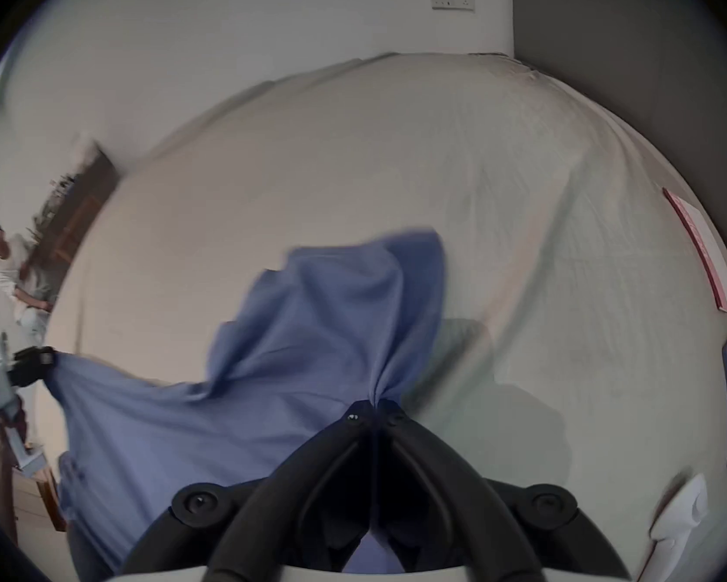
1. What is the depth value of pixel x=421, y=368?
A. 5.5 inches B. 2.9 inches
A
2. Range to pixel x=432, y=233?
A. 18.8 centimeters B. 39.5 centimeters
A
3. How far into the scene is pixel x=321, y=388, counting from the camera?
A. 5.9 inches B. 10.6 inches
A
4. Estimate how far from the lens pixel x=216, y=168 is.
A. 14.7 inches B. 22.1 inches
A
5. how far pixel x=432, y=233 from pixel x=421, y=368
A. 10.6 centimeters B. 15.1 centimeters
A
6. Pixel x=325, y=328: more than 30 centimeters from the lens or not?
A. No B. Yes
A
